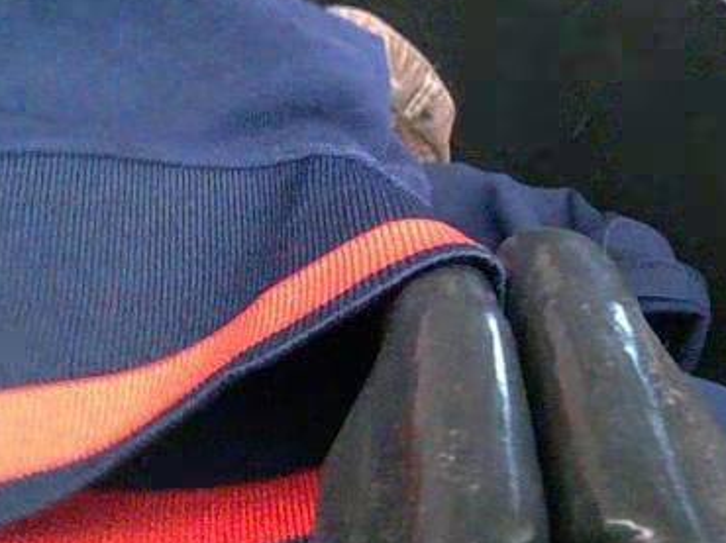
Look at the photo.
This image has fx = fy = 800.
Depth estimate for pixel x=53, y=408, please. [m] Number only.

0.095

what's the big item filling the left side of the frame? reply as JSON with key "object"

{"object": "navy garment with ribbed trim"}

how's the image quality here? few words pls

Soft and grainy, with compression artifacts

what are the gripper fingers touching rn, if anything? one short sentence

The fingers are at the striped ribbed edge of a navy garment, with the edge lying over one of them.

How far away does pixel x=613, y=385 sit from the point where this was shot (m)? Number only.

0.065

